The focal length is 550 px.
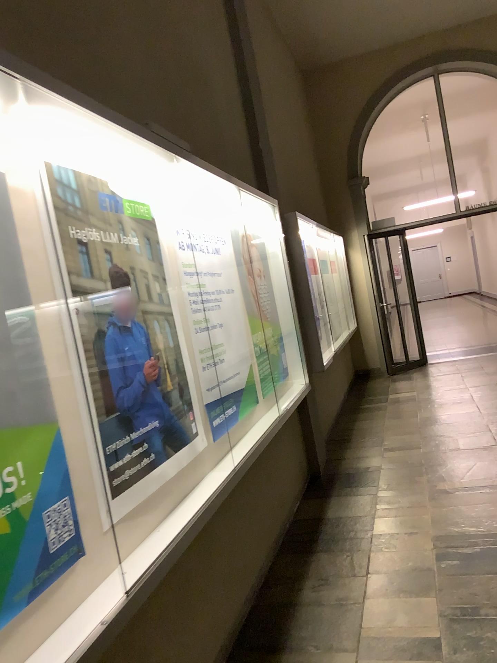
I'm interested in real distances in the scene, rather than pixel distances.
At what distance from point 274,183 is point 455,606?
3338 mm

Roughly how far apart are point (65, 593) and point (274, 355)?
8.37 feet

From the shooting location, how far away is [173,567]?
206 centimetres

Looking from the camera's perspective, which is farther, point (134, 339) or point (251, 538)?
point (251, 538)

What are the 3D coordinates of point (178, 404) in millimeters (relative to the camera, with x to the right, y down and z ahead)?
(-283, 329, 2268)

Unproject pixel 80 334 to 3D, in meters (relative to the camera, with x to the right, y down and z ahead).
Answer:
(-0.51, 0.03, 1.67)

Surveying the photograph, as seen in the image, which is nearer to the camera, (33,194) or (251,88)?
(33,194)

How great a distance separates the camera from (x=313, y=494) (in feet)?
13.3

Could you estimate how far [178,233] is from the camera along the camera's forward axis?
8.38 feet

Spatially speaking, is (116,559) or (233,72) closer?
(116,559)

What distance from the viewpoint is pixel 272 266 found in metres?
4.00

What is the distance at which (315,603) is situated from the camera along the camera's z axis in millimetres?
2643

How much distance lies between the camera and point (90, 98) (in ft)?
6.65

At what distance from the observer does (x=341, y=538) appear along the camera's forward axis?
3256 mm

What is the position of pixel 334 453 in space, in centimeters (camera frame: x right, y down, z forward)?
(76, 114, 485)

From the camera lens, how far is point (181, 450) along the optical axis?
2.16m

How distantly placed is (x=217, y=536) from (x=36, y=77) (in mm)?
1958

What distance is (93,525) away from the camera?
61.7 inches

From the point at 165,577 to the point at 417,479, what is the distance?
8.16ft

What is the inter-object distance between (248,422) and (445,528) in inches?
50.8

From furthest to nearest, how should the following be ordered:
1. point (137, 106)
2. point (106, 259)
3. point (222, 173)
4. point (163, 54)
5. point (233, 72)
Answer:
point (233, 72), point (222, 173), point (163, 54), point (137, 106), point (106, 259)

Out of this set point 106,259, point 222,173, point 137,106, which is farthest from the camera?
point 222,173

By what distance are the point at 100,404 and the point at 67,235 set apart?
0.53m
